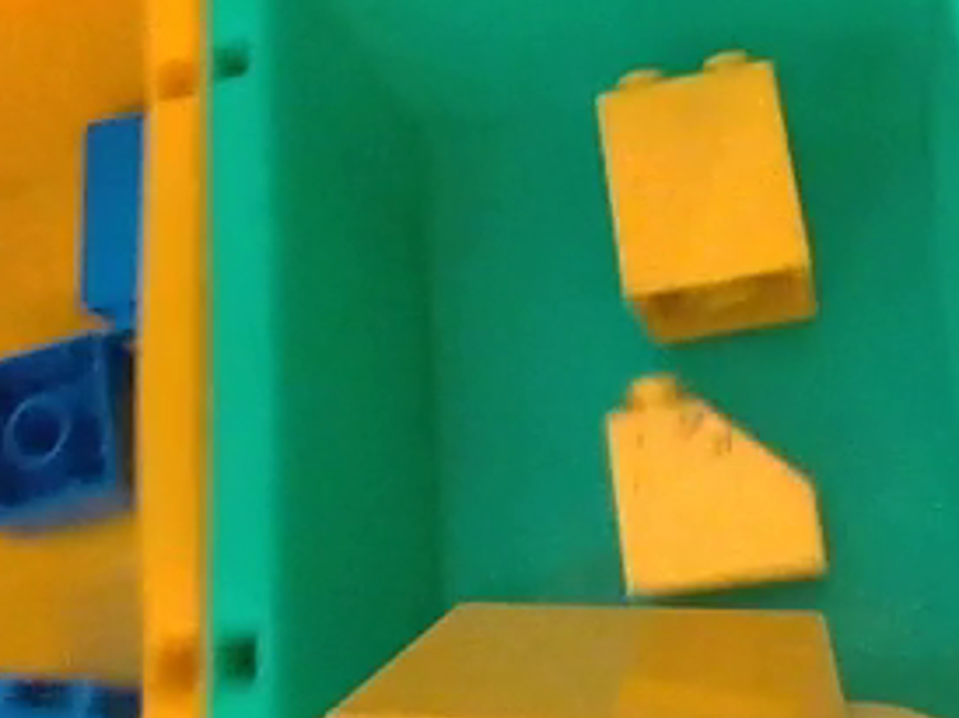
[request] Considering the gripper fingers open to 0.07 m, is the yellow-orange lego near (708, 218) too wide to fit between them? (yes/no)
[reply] No
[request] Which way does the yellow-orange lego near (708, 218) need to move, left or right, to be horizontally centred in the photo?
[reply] Left
